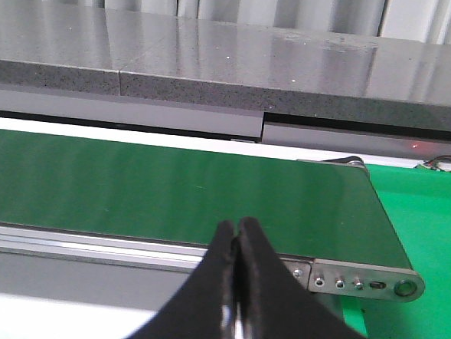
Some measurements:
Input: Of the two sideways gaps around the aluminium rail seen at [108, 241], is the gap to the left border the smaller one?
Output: Yes
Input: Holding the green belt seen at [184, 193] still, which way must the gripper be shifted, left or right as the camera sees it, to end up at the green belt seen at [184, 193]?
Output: Left
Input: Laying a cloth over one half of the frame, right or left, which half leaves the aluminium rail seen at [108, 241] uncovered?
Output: Right
